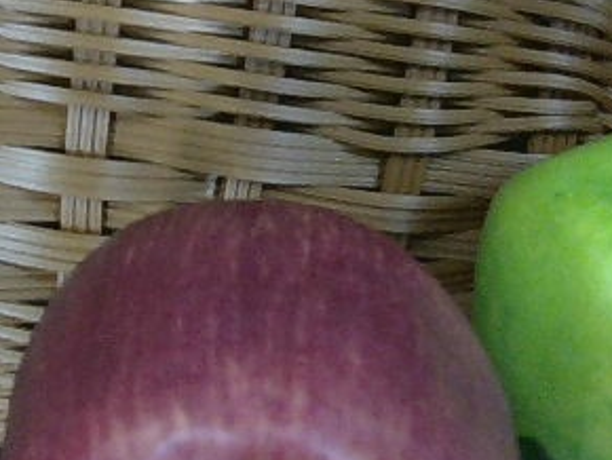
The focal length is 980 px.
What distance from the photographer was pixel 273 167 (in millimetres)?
202

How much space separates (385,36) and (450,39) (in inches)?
0.53

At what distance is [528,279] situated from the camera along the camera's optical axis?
0.574 feet

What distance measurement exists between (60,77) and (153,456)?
96mm

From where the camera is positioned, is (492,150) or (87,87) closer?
(87,87)

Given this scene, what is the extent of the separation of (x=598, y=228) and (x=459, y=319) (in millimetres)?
37

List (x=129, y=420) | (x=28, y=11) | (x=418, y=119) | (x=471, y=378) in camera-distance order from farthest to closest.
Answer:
1. (x=418, y=119)
2. (x=28, y=11)
3. (x=471, y=378)
4. (x=129, y=420)

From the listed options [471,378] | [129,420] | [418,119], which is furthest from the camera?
[418,119]

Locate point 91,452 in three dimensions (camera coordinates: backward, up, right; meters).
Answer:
(-0.113, -0.025, -0.024)

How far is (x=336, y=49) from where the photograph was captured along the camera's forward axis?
19.7 centimetres

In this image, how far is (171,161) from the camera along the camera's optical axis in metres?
0.20

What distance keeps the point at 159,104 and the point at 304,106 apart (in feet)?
0.10

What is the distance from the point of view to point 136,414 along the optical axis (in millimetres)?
113

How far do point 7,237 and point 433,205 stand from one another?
90 millimetres

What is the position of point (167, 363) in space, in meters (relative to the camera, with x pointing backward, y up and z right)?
(-0.116, -0.016, -0.016)

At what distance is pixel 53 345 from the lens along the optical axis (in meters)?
0.13

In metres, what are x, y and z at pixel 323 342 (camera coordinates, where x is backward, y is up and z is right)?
(-0.120, -0.013, 0.002)

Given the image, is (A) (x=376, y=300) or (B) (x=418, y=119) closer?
(A) (x=376, y=300)

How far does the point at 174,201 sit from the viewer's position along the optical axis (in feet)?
0.65

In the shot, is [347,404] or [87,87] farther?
[87,87]

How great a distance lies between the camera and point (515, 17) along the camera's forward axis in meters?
0.21

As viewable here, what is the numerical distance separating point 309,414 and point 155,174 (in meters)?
0.09

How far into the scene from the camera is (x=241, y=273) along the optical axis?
12.7 centimetres
